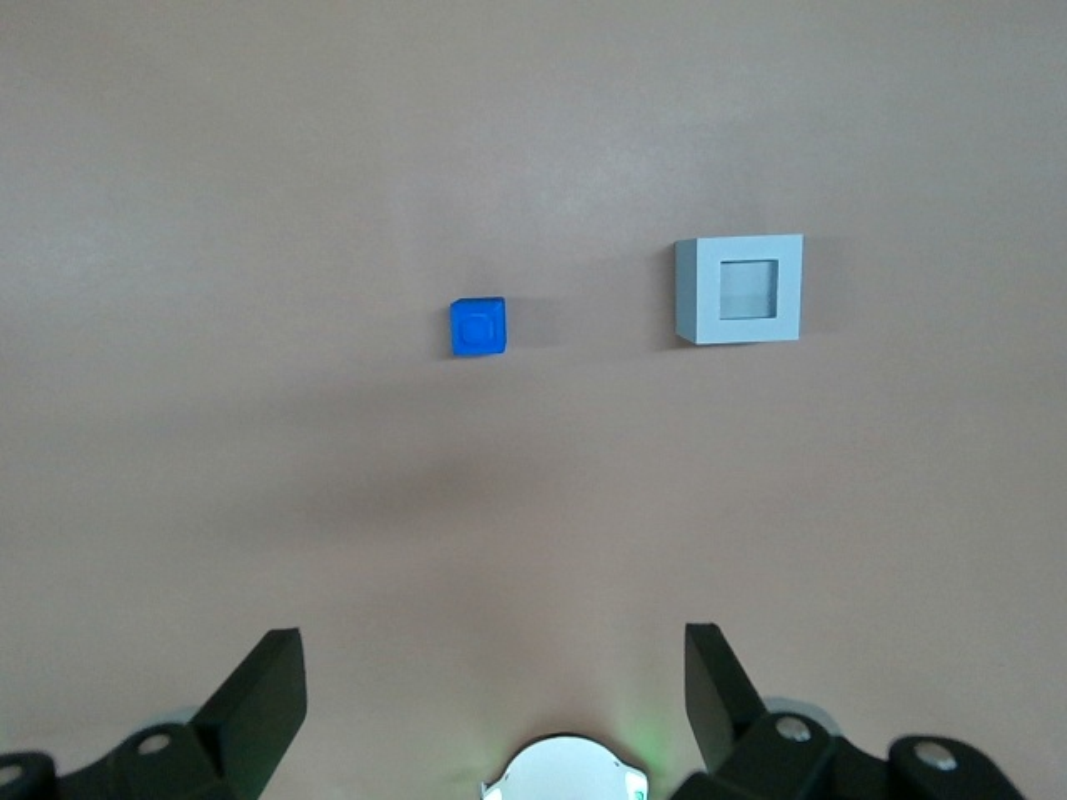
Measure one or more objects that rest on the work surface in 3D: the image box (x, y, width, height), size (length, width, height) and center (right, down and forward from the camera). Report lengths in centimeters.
blue cube: [675, 235, 129, 110]; [9.8, 8.9, 8.1]; [18.0, -10.2, 58.7] cm

